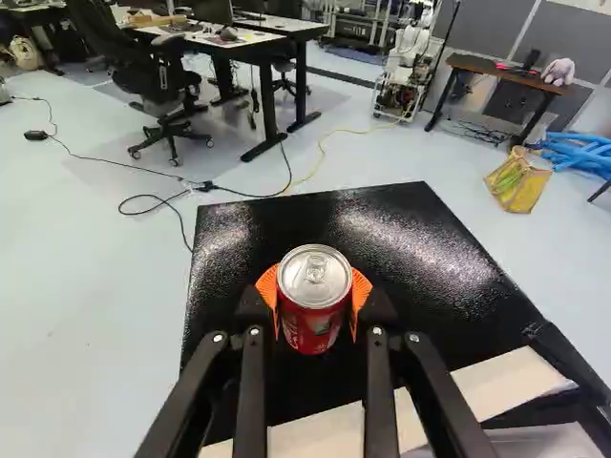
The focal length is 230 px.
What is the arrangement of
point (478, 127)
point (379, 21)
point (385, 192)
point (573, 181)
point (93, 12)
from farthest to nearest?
1. point (379, 21)
2. point (478, 127)
3. point (573, 181)
4. point (93, 12)
5. point (385, 192)

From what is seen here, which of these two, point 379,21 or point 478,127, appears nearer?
point 478,127

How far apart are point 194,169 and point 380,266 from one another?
74.06 inches

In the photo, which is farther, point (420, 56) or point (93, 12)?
point (420, 56)

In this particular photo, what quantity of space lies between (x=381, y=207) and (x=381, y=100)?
2700 mm

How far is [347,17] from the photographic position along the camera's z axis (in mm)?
4312

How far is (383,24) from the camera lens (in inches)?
159.48

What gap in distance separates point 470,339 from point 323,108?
302.1 centimetres

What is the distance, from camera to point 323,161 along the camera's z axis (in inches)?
79.04

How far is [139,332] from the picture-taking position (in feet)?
3.245

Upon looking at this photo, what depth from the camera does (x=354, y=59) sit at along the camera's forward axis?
158.25 inches

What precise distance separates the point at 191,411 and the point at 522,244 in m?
2.050

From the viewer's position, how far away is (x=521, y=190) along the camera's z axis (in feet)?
5.418

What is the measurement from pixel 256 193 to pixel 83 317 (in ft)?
3.736

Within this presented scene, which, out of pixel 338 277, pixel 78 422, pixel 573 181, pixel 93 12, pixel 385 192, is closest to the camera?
pixel 338 277

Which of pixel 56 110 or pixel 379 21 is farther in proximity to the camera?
pixel 379 21

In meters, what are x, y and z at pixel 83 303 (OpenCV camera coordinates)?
(-1.085, 0.310, 1.050)

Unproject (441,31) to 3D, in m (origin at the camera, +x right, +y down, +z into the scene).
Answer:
(1.352, -2.200, 2.363)

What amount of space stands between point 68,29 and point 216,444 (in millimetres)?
5703

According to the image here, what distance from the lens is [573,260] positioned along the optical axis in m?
1.461

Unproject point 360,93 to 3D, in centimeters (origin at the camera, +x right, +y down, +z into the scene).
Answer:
(63.9, -199.5, 314.6)

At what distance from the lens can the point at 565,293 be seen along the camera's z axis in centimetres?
129.2

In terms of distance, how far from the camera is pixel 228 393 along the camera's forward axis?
24.3 cm
